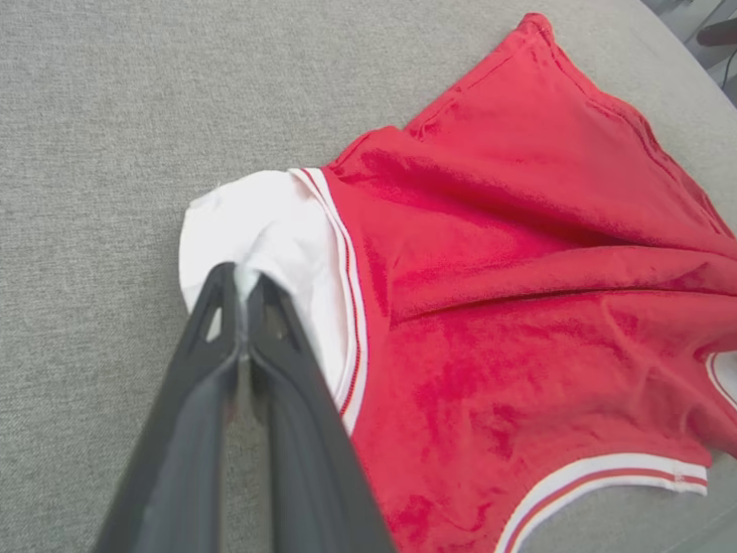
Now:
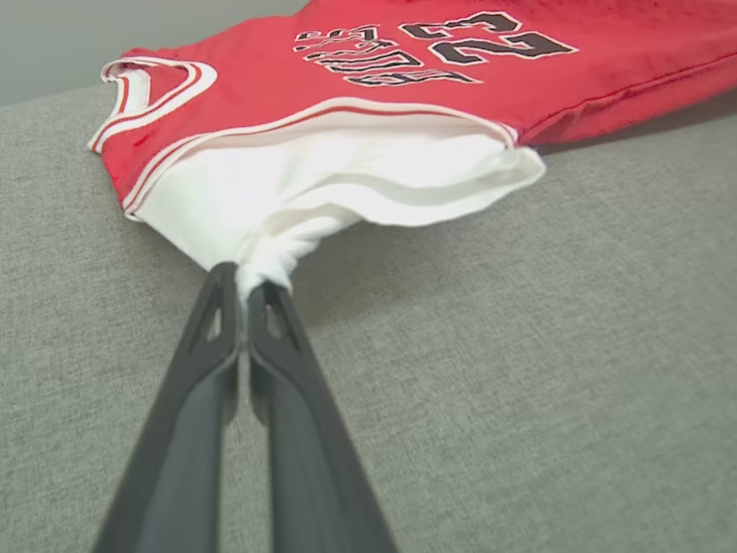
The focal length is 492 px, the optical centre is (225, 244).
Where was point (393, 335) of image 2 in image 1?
[100, 104]
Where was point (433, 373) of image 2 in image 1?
[118, 134]
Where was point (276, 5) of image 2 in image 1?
out of view
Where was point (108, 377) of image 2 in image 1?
out of view
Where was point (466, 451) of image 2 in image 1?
[117, 184]
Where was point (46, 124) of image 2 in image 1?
out of view
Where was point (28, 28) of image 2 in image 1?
out of view
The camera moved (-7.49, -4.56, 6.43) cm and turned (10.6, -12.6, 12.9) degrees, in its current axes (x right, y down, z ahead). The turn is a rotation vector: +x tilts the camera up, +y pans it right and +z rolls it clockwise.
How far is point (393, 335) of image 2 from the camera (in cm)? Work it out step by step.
In image 1: (100, 104)
Lens distortion: small
Without the rotation = (100, 104) rotated by (-10.6, 12.6, -12.9) degrees = (196, 219)
Disparity in x = 196 − 393 = -197 px
Pixels from centre = 196 − 225 = -29 px
Depth = (focal length × move right − pixels from centre × move ahead) ÷ disparity = (492 × (-7.49) − (-29) × 6.43) ÷ (-197) = (-3685.08 − (-186.47)) ÷ (-197) = -3498.61 ÷ (-197) = 17.8 cm
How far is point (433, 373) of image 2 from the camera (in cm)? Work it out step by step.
In image 1: (118, 134)
Lens distortion: small
Without the rotation = (118, 134) rotated by (-10.6, 12.6, -12.9) degrees = (218, 241)
Disparity in x = 218 − 433 = -215 px
Pixels from centre = 218 − 225 = -7 px
Depth = (focal length × move right − pixels from centre × move ahead) ÷ disparity = (492 × (-7.49) − (-7) × 6.43) ÷ (-215) = (-3685.08 − (-45.01)) ÷ (-215) = -3640.07 ÷ (-215) = 16.9 cm
